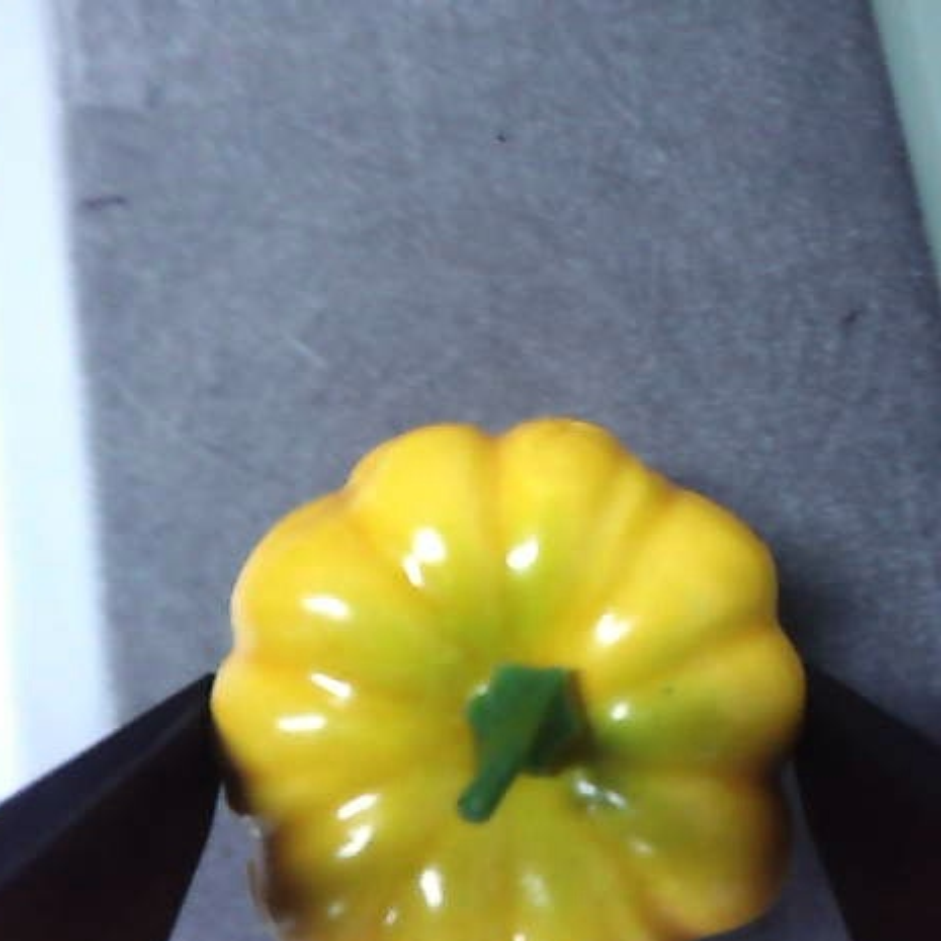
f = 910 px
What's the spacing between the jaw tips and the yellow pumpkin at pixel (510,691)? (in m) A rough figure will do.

0.03 meters.

